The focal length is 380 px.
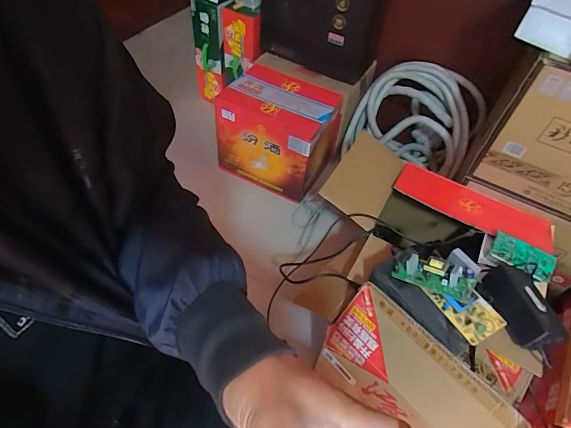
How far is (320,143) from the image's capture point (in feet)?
3.91

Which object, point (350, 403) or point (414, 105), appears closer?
point (350, 403)

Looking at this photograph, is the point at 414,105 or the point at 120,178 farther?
the point at 414,105

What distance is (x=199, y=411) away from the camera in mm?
418

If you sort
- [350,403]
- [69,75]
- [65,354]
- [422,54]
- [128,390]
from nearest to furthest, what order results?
1. [69,75]
2. [350,403]
3. [65,354]
4. [128,390]
5. [422,54]

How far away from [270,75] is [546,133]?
0.76 metres

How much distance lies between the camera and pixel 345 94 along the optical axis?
47.22 inches

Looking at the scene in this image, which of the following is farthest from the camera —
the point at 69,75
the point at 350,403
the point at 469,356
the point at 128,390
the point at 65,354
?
the point at 469,356

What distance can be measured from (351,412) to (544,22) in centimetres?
80.6

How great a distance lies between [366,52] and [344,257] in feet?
2.10

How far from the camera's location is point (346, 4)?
1046 mm

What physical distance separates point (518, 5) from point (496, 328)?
0.77m

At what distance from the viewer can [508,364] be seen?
0.67m

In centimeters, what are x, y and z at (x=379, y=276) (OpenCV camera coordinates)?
(16.9, 11.3, 68.0)

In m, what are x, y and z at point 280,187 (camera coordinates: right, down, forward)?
(-0.018, -0.088, 1.237)

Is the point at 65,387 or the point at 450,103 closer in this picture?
the point at 65,387

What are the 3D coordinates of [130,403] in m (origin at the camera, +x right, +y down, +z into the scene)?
(-0.161, 0.197, 0.393)

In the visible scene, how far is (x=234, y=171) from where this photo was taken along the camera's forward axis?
127.9cm

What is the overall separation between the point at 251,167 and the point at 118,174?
968 mm

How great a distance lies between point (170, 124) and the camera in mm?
362

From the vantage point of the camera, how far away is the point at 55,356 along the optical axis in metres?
0.30

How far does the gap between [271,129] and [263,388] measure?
91.9 cm

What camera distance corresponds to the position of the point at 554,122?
0.77 meters
